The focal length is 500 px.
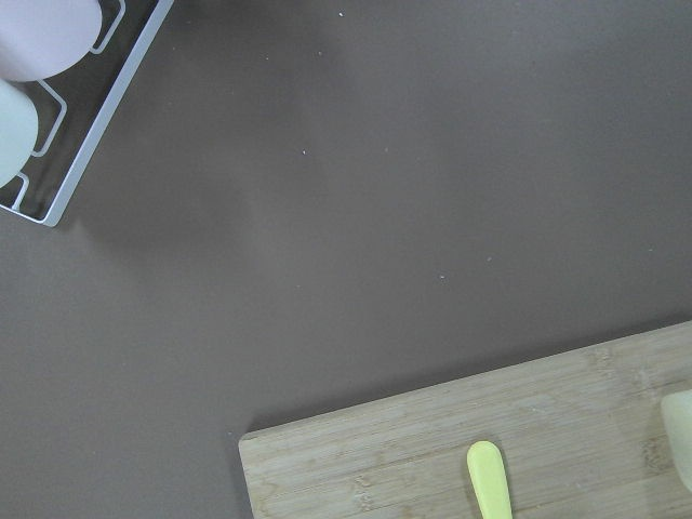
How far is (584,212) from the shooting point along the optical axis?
35.9cm

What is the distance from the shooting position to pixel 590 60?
0.37m

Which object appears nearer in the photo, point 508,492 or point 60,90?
point 508,492

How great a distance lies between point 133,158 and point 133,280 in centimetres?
9.0

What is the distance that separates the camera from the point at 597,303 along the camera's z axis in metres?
0.35

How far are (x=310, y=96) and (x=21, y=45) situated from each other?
0.595ft

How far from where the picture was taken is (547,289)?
352 millimetres

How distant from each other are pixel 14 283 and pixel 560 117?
1.350ft

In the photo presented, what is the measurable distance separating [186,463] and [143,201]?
18.6 cm

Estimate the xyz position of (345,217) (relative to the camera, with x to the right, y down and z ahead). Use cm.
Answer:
(-0.1, -3.2, 36.1)

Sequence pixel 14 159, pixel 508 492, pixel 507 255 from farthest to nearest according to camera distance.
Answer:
pixel 507 255 → pixel 508 492 → pixel 14 159

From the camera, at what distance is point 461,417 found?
1.069 feet

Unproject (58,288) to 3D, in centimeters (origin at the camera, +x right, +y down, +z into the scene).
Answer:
(-20.4, 1.8, 35.6)

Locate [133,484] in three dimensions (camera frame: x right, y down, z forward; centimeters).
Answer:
(-14.4, 15.0, 33.9)

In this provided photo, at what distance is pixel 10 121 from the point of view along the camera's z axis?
0.27m

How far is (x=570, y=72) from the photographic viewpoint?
372 millimetres

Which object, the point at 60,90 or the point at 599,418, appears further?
the point at 60,90

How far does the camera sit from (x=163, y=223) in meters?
0.36

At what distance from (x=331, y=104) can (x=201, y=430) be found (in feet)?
0.82

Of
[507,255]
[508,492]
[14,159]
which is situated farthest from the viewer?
[507,255]

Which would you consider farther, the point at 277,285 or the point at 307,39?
the point at 307,39

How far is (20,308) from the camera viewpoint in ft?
1.16

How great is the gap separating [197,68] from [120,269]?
0.522 feet
